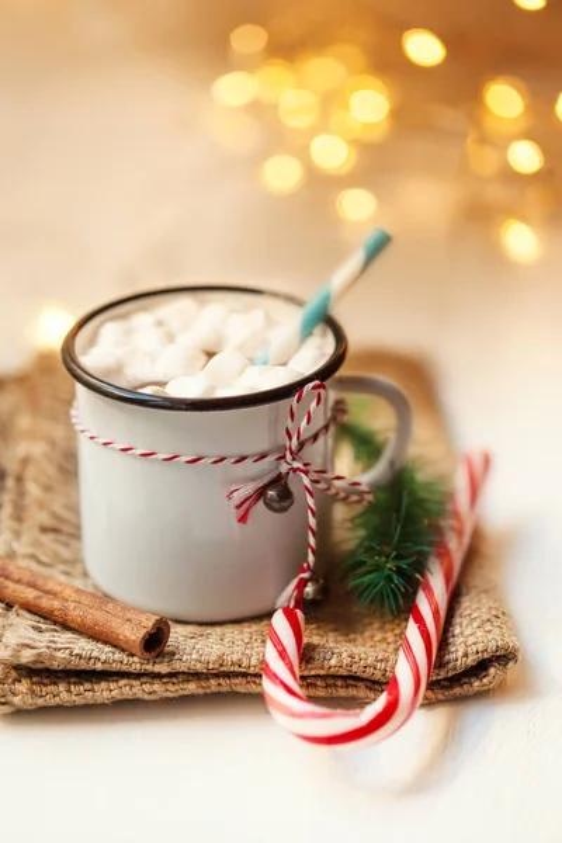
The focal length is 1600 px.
nearest to cam (the white enamel mug|the spot at (536, 201)): white enamel mug
the blue and white straw at (322, 301) camera range (cm): 48.8
distance from camera to the pine sprig (cm): 49.6
camera depth of the spot at (373, 526) (cm): 50.0
the spot at (281, 491) range from camera (cm): 46.0
viewer distance to the spot at (409, 373) (cm): 64.6
